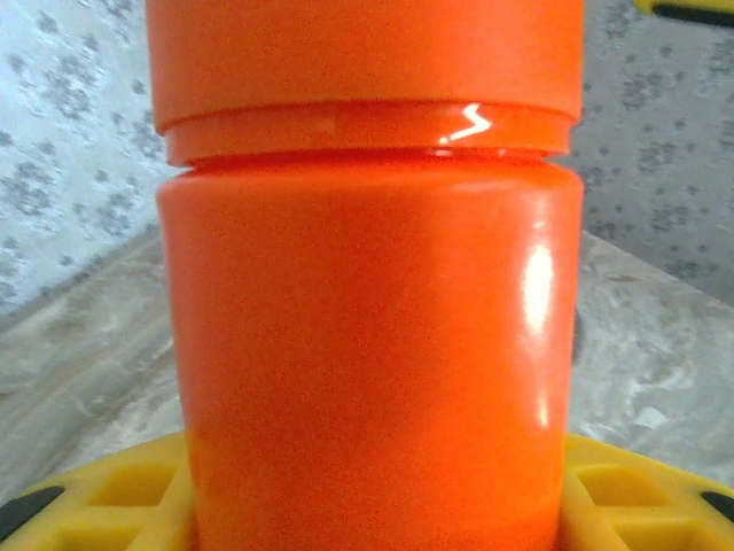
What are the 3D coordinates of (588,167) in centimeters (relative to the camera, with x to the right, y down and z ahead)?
(29.5, -14.9, 61.0)

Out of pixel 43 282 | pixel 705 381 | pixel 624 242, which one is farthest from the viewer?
pixel 624 242

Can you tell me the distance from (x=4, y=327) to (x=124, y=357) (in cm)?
10.9

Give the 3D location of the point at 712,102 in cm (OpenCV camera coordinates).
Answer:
(38.1, -19.4, 49.9)

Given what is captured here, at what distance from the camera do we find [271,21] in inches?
1.69

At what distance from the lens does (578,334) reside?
1.569ft

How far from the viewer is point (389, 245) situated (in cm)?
4.4

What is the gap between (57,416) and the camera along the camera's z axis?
34.1 centimetres

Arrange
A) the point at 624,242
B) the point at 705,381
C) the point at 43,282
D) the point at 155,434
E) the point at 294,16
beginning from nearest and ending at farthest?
1. the point at 294,16
2. the point at 155,434
3. the point at 43,282
4. the point at 705,381
5. the point at 624,242

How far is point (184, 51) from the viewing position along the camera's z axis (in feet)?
0.156

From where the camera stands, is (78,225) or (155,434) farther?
(78,225)

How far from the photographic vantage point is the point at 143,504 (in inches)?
2.72

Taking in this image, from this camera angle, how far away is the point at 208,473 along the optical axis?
55 millimetres

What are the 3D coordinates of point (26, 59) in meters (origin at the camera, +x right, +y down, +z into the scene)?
(-0.243, -0.152, 0.313)

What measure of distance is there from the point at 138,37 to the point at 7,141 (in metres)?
0.132

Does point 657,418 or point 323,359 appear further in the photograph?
point 657,418

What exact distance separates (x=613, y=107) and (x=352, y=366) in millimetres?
628

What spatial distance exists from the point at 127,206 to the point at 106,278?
0.248 feet

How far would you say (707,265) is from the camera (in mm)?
602

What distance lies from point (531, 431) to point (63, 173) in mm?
439

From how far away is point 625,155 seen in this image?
0.577 metres

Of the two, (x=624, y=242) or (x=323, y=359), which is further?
(x=624, y=242)

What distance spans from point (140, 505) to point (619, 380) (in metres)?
0.477
